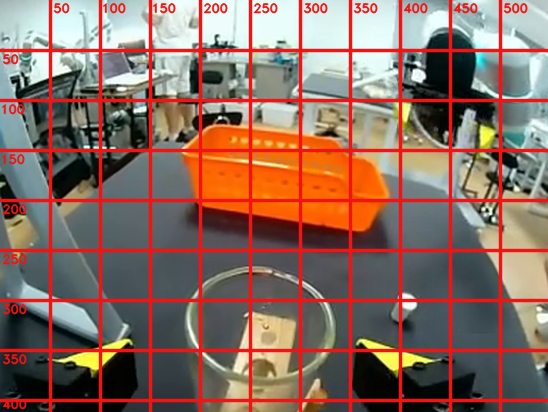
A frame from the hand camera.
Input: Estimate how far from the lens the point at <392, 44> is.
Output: Approximately 4.33 meters.
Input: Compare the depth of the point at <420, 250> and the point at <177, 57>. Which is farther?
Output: The point at <177, 57>.
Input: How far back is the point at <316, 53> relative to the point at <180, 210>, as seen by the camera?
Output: Approximately 4.16 meters.
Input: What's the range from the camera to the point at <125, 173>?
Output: Approximately 0.52 meters.
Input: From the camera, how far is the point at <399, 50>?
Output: Approximately 4.35 meters.
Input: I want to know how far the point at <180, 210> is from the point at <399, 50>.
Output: Approximately 5.26 meters.
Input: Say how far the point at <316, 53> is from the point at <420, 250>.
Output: Approximately 4.96 meters.
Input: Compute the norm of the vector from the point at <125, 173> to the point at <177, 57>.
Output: Approximately 1.87 meters.
